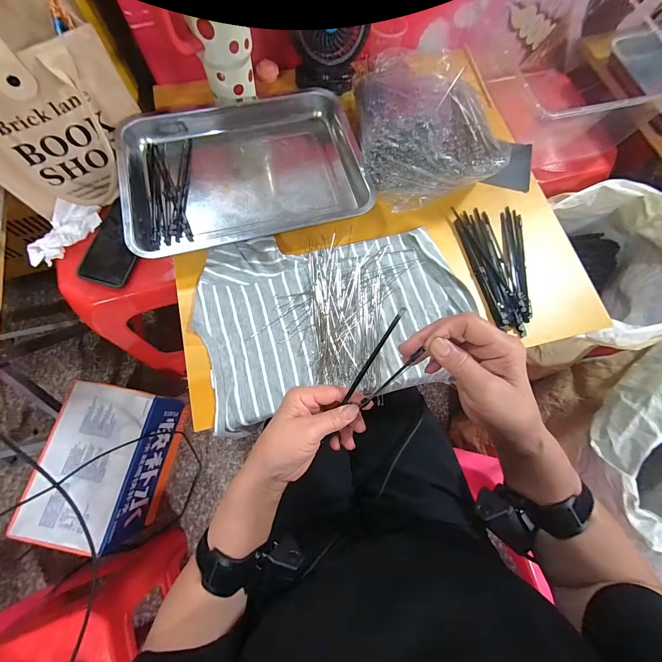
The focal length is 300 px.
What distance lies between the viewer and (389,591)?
0.26 meters

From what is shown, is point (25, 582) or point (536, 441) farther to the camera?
point (25, 582)

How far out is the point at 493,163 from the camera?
16.70 inches

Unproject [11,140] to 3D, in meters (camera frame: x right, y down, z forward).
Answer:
(-0.429, -0.256, 0.409)

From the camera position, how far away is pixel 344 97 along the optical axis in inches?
21.60

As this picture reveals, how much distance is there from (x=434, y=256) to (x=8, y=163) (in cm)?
61.6

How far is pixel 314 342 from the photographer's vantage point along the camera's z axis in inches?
16.06

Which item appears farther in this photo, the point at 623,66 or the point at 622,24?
the point at 622,24

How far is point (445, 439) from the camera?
51.1cm

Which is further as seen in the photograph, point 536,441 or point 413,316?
point 413,316

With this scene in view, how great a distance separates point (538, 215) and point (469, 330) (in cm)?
36.8

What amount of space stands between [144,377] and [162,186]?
61.3cm

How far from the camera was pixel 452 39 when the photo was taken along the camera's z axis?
59.8 cm

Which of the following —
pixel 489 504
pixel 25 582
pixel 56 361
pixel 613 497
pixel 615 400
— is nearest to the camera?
pixel 489 504

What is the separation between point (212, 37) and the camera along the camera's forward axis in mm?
410

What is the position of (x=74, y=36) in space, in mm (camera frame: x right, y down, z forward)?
(-312, -358, 370)

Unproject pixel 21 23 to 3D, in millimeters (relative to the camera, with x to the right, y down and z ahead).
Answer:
(-412, -410, 406)

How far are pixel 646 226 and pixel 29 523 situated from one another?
1.38 m

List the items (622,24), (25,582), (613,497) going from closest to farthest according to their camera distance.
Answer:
(613,497) < (622,24) < (25,582)

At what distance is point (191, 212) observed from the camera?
45.8cm

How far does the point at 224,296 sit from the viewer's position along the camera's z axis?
423 millimetres

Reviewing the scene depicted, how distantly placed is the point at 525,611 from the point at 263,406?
30.0 centimetres

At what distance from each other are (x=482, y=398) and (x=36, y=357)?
46.66 inches
